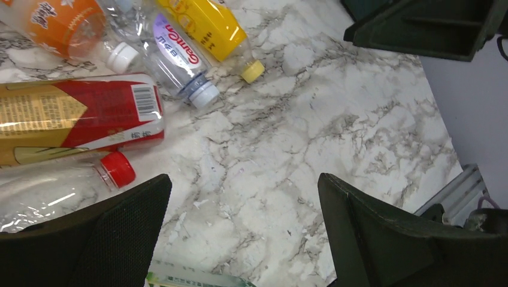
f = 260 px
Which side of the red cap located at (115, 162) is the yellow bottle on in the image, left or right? right
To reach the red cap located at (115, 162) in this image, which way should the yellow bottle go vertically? down
